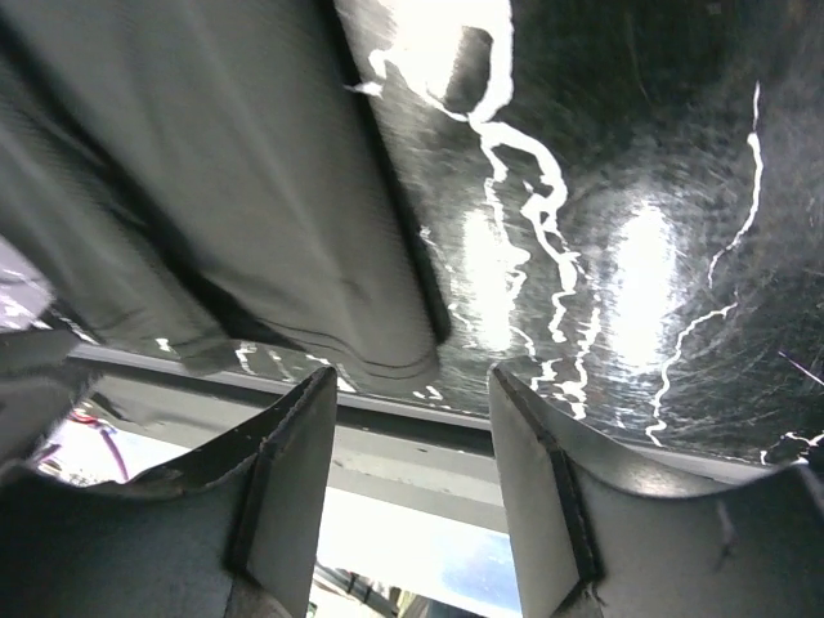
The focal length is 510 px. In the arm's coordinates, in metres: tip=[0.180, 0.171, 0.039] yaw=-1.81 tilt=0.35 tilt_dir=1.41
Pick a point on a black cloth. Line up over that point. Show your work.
Black cloth: at (189, 164)
Going straight down, the gripper lands at: (446, 296)
Gap right in the image: about -0.085 m
Gap up in the image: about 0.036 m
Image right, in the arm's axes = (cos(yaw), sin(yaw)) = (cos(-1.81), sin(-1.81)) = (-0.237, -0.972)
Image up, in the arm's axes = (-sin(yaw), cos(yaw)) = (0.972, -0.237)
Move = gap right * image right + gap up * image up = -0.085 * (-0.237, -0.972) + 0.036 * (0.972, -0.237) = (0.055, 0.074) m
New position = tip + move = (0.180, 0.171) + (0.055, 0.074) = (0.235, 0.245) m
Distance to move = sqrt(0.055^2 + 0.074^2) = 0.092 m
Already lined up (within 0.02 m)? 0.092 >= 0.02, so no
